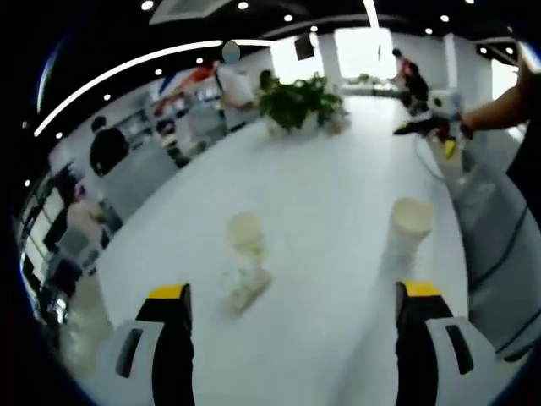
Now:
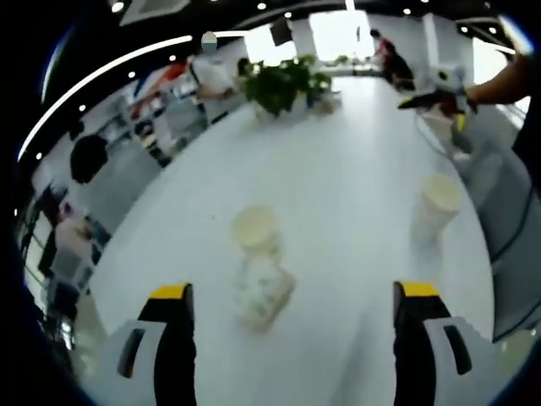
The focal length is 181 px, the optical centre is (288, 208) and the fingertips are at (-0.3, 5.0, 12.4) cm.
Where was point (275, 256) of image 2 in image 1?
[259, 257]
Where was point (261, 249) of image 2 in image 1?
[246, 249]
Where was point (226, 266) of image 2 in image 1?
[221, 262]
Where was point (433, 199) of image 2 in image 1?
[400, 221]
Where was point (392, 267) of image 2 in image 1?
[367, 280]
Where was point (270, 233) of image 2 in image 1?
[255, 235]
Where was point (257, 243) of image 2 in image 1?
[243, 242]
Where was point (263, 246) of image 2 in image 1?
[247, 245]
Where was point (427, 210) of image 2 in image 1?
[395, 231]
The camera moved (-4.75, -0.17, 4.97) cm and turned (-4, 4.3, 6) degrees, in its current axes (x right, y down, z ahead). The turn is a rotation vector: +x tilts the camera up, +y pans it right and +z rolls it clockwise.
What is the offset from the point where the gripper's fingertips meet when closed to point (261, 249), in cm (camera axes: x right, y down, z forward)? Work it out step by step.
In image 1: (246, 249)
Lens distortion: small
With the camera's turn undone = (246, 249) rotated by (4, -4.3, -6) degrees = (236, 241)
Shift in x = 236 − 261 = -25 px
Pixels from centre = 236 − 288 = -52 px
Depth = (focal length × move right − pixels from centre × move ahead) / shift = (181 × (-4.75) − (-52) × 4.97) / (-25) = (-859.75 − (-258.44)) / (-25) = -601.31 / (-25) = 24.1 cm
Right of the camera ≈ -3.6 cm
Down from the camera ≈ 5.7 cm
From the fingertips = (right, down, depth) − fingertips = (-3.6, 5.7, 24.1) − (-0.3, 5.0, 12.4) = (-3.3, 0.7, 11.7) cm
Would closing now pinch that exact spot? no
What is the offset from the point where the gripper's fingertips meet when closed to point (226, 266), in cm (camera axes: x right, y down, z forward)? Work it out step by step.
In image 1: (221, 262)
Lens distortion: too large to triangulate
Depth by eye ≈ 30.6 cm
Right of the camera ≈ -11.2 cm
Down from the camera ≈ 10.6 cm
From the fingertips = (right, down, depth) − fingertips = (-11.2, 10.6, 30.6) − (-0.3, 5.0, 12.4) = (-10.9, 5.6, 18.2) cm
Would closing now pinch that exact spot? no
